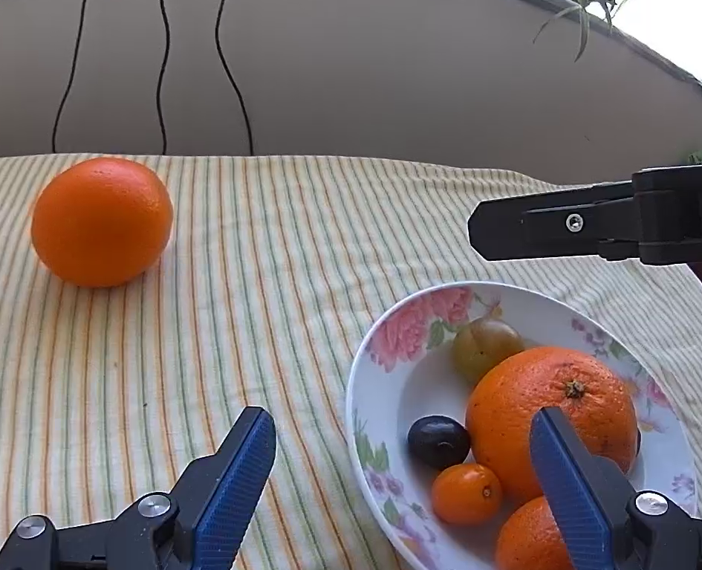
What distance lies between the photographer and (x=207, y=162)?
12.55 inches

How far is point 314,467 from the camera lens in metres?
0.174

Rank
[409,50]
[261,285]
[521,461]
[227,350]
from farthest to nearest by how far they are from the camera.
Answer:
[409,50], [261,285], [227,350], [521,461]

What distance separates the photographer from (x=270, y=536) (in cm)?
14.8

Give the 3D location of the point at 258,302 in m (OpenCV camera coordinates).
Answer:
(-0.048, 0.009, 0.234)

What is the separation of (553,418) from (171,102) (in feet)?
1.505

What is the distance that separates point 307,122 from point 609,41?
1.395ft

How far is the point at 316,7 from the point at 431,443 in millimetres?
420

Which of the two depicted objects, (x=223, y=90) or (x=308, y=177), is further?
(x=223, y=90)

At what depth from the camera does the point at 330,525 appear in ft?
0.514

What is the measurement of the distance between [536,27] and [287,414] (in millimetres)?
524

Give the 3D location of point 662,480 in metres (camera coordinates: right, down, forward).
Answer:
(0.148, 0.095, 0.168)

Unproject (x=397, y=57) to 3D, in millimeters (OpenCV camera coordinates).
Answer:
(46, -253, 462)

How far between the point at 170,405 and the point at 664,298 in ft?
1.257

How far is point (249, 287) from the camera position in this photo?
0.786 ft

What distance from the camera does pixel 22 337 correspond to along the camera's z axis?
0.180 m

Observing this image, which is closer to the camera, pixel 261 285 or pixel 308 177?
pixel 261 285

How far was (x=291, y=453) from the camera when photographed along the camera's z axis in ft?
0.581

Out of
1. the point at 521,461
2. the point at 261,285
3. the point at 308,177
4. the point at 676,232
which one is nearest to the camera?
the point at 676,232

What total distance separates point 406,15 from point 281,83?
0.153m

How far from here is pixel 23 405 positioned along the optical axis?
15.7 cm

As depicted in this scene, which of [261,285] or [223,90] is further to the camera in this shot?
[223,90]

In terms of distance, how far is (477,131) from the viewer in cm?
55.6
